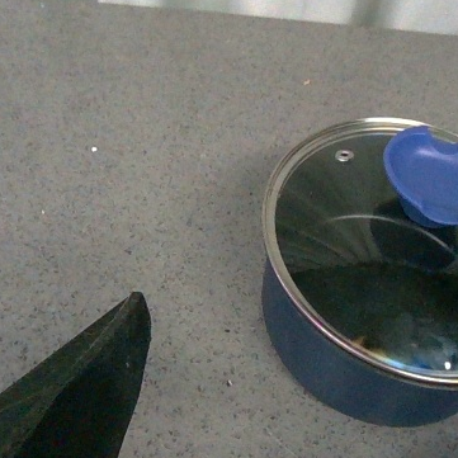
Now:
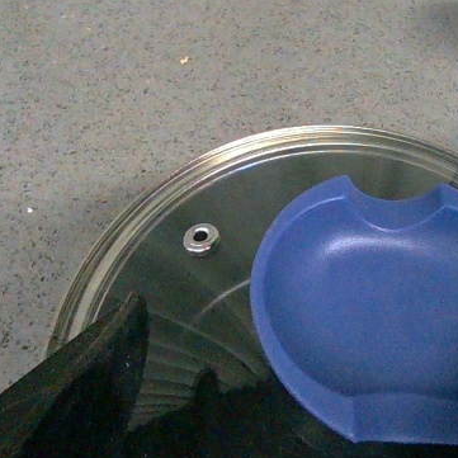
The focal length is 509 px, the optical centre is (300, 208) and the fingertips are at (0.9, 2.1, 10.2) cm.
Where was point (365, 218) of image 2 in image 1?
[433, 146]
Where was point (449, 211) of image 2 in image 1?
out of view
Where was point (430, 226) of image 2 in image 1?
out of view
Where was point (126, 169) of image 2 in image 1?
[265, 142]
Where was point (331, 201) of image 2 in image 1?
[418, 134]
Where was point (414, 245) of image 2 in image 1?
[454, 160]
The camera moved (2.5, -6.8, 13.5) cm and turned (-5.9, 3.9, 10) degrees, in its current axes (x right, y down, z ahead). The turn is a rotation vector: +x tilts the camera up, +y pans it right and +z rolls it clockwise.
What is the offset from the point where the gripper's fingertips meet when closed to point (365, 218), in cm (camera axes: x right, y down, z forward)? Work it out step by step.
In image 1: (433, 146)
Lens distortion: small
With the camera's turn undone = (433, 146) rotated by (5.9, -3.9, -10) degrees = (382, 74)
Parallax in y = 74 - 218 = -144 px
Pixels from centre = 74 - 208 = -134 px
Depth = (focal length × move down - pixels from centre × move ahead) / parallax = (509 × (-6.8) - (-134) × 13.5) / (-144) = (-3461.2 - (-1809)) / (-144) = -1652.2 / (-144) = 11.5 cm
Right of the camera = (x - centre x) × depth / focal length = (365 - 300) × 11.5 / 509 = 1.5 cm
Down from the camera = (y - centre y) × depth / focal length = (218 - 208) × 11.5 / 509 = 0.2 cm
From the fingertips = (right, down, depth) - fingertips = (1.5, 0.2, 11.5) - (0.9, 2.1, 10.2) = (0.6, -1.9, 1.3) cm
Between the fingers? no
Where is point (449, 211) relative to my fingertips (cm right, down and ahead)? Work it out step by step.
In image 1: out of view, so can't triangulate
Estimated depth ≈ 11.2 cm
Right of the camera = (x - centre x) × depth / focal length = (449 - 300) × 11.2 / 509 = 3.3 cm
Down from the camera = (y - centre y) × depth / focal length = (211 - 208) × 11.2 / 509 = 0.1 cm
From the fingertips = (right, down, depth) - fingertips = (3.3, 0.1, 11.2) - (0.9, 2.1, 10.2) = (2.4, -2.0, 1.0) cm
Between the fingers? no
